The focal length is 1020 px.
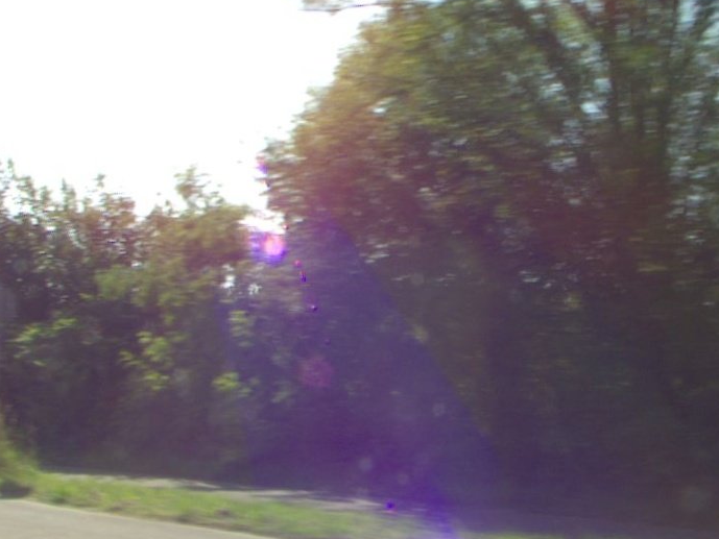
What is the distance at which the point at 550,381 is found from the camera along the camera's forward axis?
1496cm

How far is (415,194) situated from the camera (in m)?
15.1

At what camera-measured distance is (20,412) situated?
23.4 metres

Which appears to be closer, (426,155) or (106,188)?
(426,155)

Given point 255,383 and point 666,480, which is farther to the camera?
point 255,383

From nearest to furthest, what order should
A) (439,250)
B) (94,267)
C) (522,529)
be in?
(522,529) → (439,250) → (94,267)

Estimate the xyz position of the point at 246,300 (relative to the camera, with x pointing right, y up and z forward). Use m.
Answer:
(-2.18, -0.60, 19.70)

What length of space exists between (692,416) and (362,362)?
17.2 feet

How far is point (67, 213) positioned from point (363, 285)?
10559mm

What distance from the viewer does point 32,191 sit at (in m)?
25.2

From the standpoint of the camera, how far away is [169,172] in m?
18.6

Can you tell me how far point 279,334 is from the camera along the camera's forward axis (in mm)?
18641

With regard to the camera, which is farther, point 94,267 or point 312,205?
point 94,267

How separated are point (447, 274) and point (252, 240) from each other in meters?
7.05

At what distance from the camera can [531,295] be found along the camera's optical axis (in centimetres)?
1454

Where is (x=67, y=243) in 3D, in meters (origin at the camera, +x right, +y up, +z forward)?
(-6.78, 0.57, 23.76)

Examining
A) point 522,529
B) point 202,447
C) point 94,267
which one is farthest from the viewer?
point 94,267

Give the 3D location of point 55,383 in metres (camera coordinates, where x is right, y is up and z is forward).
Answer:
(-6.29, -2.26, 20.91)

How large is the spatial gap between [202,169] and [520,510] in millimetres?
8586

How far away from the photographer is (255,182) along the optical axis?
16.7 m

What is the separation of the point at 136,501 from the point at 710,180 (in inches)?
433

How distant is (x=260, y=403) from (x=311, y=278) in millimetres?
2454

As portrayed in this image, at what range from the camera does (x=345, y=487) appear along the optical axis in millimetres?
15469
